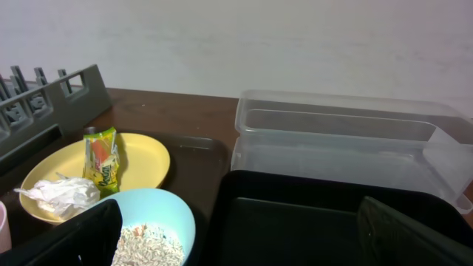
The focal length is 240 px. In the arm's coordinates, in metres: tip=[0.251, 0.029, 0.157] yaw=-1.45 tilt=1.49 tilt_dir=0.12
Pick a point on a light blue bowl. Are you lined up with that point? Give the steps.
Light blue bowl: at (150, 205)
Going straight down, the gripper lands: below the image
Offset right in the image ≈ -0.096 m
Offset up in the image ≈ 0.131 m
Image right, in the arm's axes = (cos(yaw), sin(yaw)) = (cos(-1.45), sin(-1.45)) = (0.121, -0.993)
Image up, in the arm's axes = (-sin(yaw), cos(yaw)) = (0.993, 0.121)
Move = offset right * image right + offset up * image up = -0.096 * (0.121, -0.993) + 0.131 * (0.993, 0.121) = (0.118, 0.111) m
Goal = tip + move = (0.251, 0.029) + (0.118, 0.111) = (0.369, 0.140) m
Distance to move = sqrt(0.118^2 + 0.111^2) = 0.162 m
Lined up (within 0.02 m)? 0.162 >= 0.02, so no
